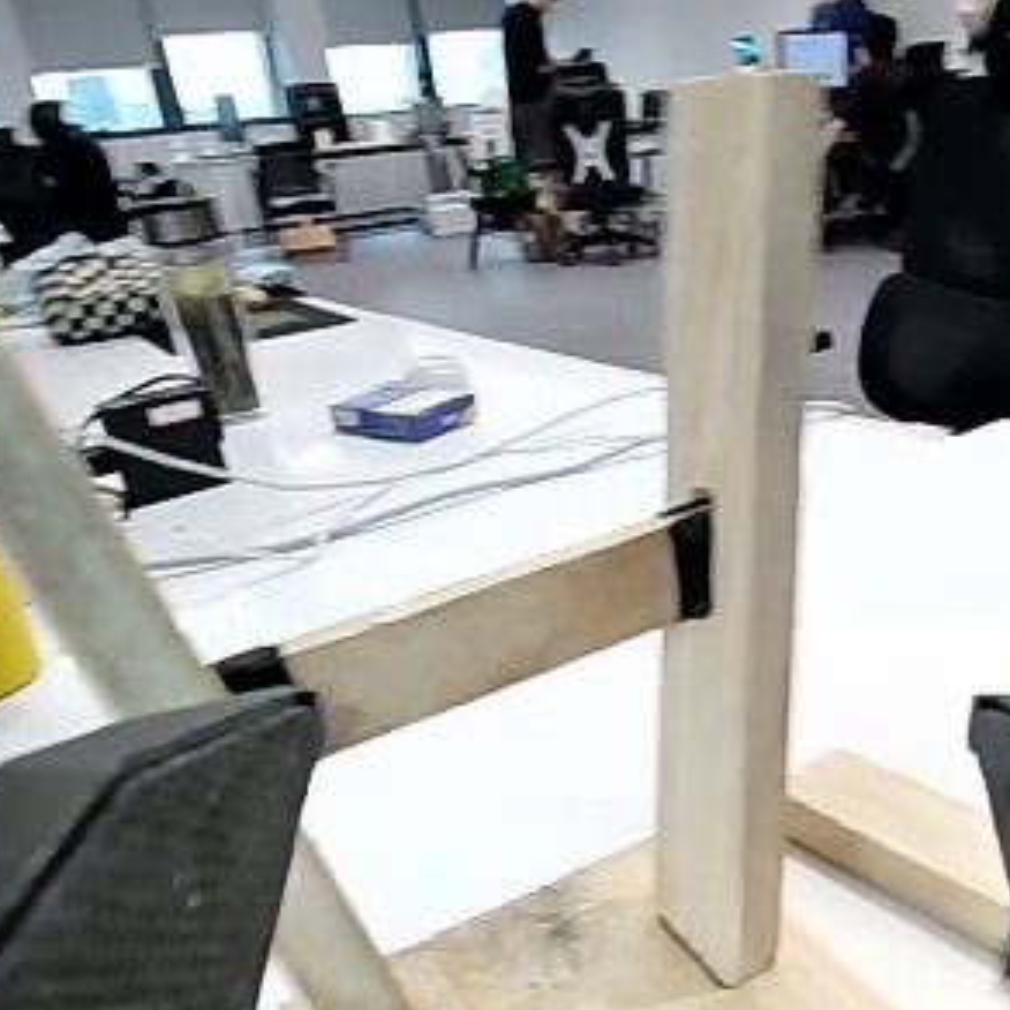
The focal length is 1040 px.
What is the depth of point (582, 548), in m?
0.24
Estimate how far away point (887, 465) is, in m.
0.70
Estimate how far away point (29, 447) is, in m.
0.17
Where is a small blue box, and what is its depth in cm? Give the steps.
Pixel: (416, 416)
Endpoints: (333, 415), (472, 415)
Size in pixels = 472 - 333 = 139 px
Actual size ≈ 12.0 cm
Depth = focal length · actual size / size in pixels = 1040 · 12.0 / 139 = 89.8 cm
